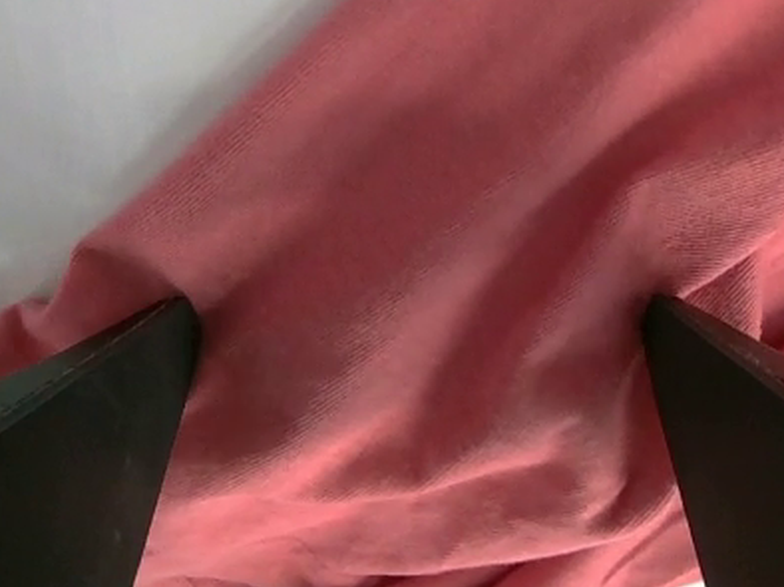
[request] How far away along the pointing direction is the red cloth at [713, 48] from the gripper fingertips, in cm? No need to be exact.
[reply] 2 centimetres.
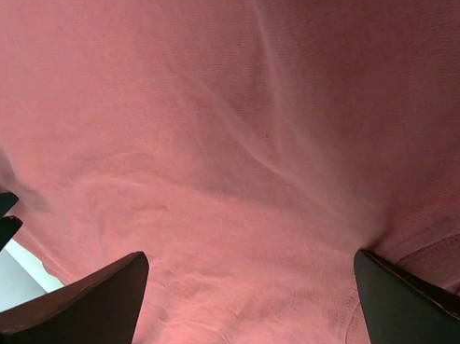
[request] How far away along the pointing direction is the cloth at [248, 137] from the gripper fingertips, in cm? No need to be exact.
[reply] 4 centimetres.
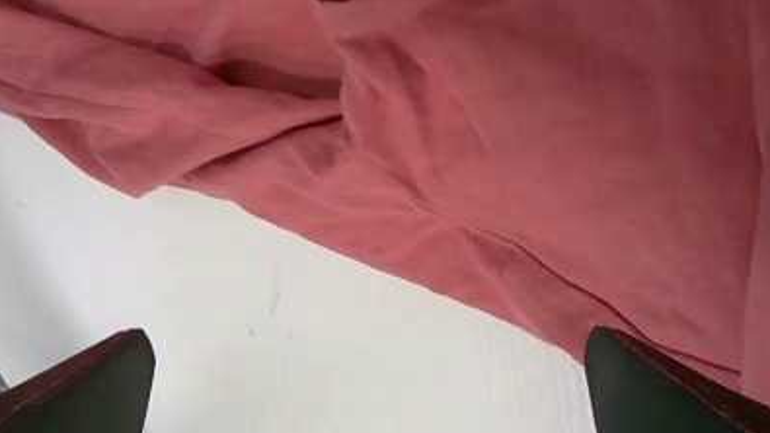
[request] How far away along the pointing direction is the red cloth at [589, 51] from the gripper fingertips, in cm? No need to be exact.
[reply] 9 centimetres.
